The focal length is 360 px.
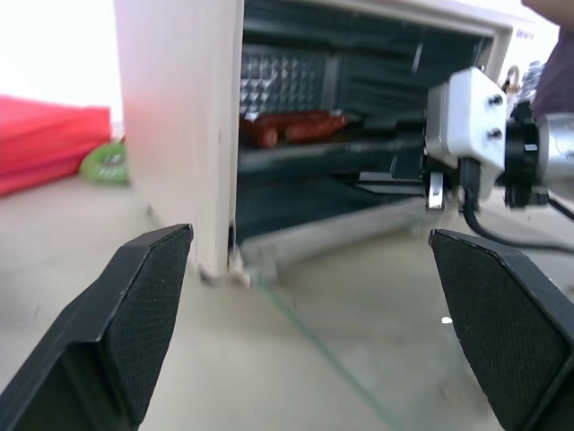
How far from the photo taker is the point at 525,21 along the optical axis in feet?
0.970

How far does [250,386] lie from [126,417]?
0.444ft

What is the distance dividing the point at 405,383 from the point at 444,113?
0.166 metres

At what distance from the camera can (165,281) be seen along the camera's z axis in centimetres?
8.1

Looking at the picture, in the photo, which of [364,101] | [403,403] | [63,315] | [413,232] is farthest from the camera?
[364,101]

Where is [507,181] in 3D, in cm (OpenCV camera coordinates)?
(14.8, -2.4, 23.6)

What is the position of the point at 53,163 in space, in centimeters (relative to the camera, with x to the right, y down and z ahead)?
(-26.3, -6.0, 39.3)

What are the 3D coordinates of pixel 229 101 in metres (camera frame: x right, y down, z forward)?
(-0.031, -0.062, 0.189)

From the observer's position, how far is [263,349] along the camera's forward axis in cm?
21.4

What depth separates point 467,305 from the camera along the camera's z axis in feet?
0.271

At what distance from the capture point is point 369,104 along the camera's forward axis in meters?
0.478

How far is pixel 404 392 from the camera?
19.4 cm

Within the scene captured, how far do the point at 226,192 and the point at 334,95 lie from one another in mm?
363

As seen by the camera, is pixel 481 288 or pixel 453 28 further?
pixel 453 28

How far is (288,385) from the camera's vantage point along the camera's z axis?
0.193 meters

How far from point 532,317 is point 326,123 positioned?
312mm

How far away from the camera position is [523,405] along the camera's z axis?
6.4 centimetres

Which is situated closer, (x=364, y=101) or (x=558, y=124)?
(x=558, y=124)

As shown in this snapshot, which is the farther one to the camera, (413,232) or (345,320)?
(413,232)

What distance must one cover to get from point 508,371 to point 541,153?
0.202 metres

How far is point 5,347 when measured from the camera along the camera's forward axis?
0.203 m

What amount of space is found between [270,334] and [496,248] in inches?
6.79

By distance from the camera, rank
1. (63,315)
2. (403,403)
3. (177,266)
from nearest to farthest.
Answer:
(63,315), (177,266), (403,403)
